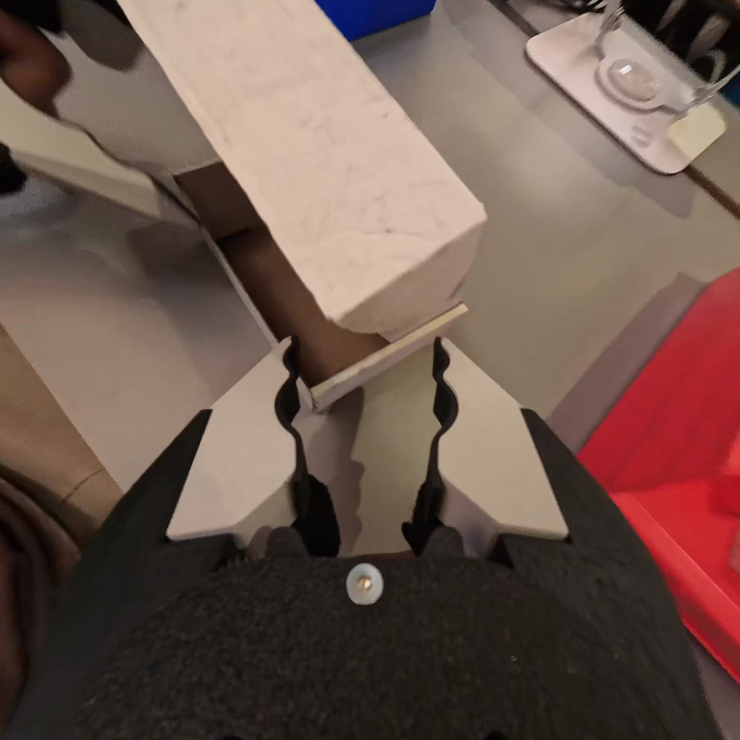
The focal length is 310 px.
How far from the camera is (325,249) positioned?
9.3 centimetres

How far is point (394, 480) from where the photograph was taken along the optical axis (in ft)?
0.654

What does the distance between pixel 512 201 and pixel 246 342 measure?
267mm

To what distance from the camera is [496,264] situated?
0.263 meters

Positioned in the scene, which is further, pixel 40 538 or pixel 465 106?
pixel 465 106

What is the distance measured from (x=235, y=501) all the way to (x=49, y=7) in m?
0.235

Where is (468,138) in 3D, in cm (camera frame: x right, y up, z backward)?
(9.6, 22.5, -30.2)

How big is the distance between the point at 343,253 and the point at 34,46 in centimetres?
19.7

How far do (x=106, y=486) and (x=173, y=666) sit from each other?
235 millimetres

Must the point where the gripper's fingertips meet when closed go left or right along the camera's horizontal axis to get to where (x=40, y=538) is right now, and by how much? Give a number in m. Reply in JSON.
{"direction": "left", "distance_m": 0.210}

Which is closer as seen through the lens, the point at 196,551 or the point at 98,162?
the point at 196,551

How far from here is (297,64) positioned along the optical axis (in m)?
0.097

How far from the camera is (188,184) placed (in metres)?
0.178

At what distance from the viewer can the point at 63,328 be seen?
0.193 metres

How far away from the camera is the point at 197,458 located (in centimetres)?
7.6

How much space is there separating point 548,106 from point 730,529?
16.57 inches

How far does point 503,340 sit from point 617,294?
12.8 centimetres

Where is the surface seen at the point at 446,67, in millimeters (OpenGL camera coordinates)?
(81, 319, -327)

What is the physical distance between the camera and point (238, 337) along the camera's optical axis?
209 mm

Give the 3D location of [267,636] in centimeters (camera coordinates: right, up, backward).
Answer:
(-1.5, -3.8, -4.4)

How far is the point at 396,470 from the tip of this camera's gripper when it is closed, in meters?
0.096

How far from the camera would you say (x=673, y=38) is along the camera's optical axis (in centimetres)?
133.7

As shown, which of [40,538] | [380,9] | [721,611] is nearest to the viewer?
[721,611]

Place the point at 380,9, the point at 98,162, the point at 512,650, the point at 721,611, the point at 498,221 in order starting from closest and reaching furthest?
the point at 512,650
the point at 98,162
the point at 721,611
the point at 498,221
the point at 380,9

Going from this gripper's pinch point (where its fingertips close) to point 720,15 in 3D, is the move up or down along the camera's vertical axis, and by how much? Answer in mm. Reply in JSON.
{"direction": "up", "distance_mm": 1119}

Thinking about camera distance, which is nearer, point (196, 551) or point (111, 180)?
point (196, 551)

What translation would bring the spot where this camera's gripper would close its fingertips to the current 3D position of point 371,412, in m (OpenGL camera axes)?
(0.002, -0.044, -0.058)
